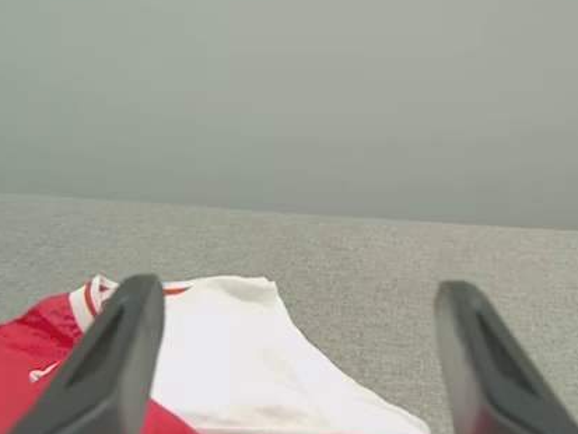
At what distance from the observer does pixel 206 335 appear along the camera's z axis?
30.4 centimetres

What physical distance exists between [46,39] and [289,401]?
0.55 meters

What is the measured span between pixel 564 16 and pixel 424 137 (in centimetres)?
15.9

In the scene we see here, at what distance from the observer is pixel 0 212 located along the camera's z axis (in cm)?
49.2

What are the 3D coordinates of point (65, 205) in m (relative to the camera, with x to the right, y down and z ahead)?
(-0.167, -0.008, 0.508)

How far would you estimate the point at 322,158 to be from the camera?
27.47 inches

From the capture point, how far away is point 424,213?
70.2 centimetres

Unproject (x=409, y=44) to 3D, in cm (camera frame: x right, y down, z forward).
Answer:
(10.8, -15.4, 62.0)

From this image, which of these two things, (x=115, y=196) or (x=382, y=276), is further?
(x=115, y=196)

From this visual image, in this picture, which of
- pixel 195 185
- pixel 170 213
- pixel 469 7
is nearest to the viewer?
pixel 170 213

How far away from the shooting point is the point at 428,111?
2.126 feet

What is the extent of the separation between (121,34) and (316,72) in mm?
198

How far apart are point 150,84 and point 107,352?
2.089ft

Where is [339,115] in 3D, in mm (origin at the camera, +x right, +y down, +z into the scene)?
(49, -98, 670)

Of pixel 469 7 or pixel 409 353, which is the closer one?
pixel 409 353

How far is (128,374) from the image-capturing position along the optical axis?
0.287ft

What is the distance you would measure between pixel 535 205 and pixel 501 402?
629 mm

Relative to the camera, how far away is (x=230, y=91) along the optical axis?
2.233 ft

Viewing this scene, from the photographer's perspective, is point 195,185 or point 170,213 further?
point 195,185

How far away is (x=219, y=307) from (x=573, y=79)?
432mm

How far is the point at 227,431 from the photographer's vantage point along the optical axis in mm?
260

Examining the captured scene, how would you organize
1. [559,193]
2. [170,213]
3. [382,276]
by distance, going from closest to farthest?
[382,276] → [170,213] → [559,193]

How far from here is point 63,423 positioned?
0.08m
